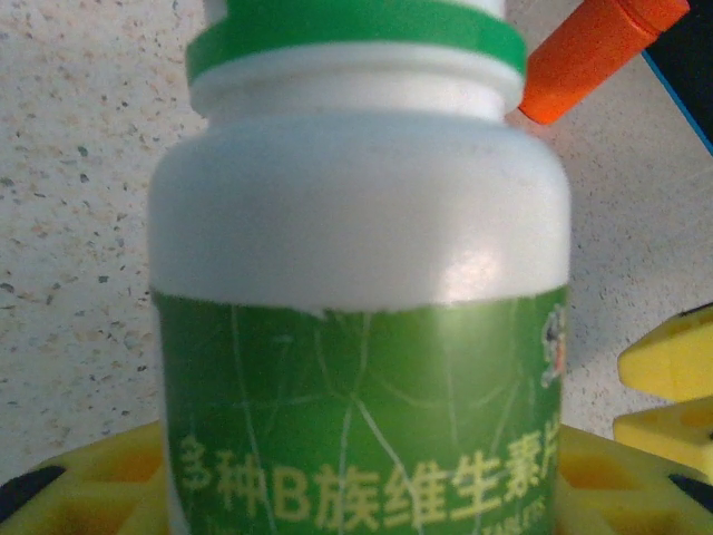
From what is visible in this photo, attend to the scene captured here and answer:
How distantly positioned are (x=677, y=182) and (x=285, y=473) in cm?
53.1

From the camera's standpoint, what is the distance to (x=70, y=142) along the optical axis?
0.524 ft

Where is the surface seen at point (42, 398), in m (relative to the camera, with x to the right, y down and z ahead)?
(-0.091, 0.038, 0.124)

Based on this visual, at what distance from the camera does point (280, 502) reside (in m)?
0.04

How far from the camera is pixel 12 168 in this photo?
5.76 inches

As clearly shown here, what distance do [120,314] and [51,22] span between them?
130 millimetres

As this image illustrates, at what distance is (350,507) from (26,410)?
0.403 ft

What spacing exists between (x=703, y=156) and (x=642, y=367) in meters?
0.47

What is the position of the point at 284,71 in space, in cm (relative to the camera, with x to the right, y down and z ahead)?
(-0.7, -2.0, 4.5)

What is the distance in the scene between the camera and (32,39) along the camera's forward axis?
0.558 ft

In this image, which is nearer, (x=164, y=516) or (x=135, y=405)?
(x=164, y=516)

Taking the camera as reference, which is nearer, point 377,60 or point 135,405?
point 377,60

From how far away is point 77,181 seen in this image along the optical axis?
155 mm

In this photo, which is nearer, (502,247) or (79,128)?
(502,247)

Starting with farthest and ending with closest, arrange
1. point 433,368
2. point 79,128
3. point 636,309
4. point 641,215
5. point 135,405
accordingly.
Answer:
point 641,215, point 636,309, point 79,128, point 135,405, point 433,368

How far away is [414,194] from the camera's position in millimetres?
41

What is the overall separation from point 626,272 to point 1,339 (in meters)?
0.35

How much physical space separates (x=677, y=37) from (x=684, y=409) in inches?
26.92

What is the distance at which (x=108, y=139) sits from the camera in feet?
0.55

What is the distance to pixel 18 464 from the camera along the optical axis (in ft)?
0.38

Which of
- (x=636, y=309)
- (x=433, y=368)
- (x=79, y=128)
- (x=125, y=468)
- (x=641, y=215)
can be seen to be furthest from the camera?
(x=641, y=215)

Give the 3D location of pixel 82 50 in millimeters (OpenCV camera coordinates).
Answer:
(-114, -90, 178)

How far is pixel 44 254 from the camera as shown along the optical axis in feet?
0.46
